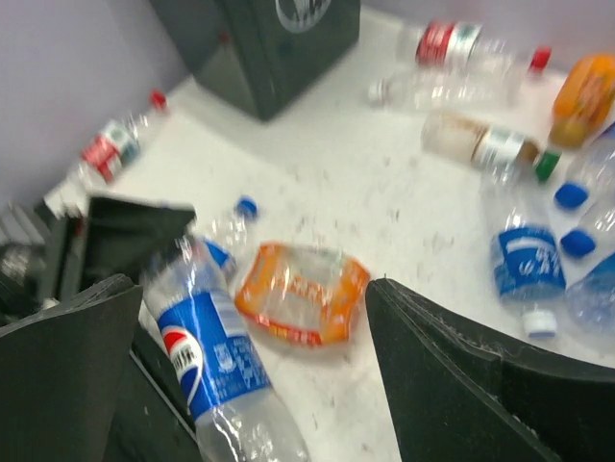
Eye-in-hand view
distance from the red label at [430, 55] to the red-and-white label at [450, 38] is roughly 3.6 centimeters
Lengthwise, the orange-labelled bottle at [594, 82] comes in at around 12.6 centimeters.
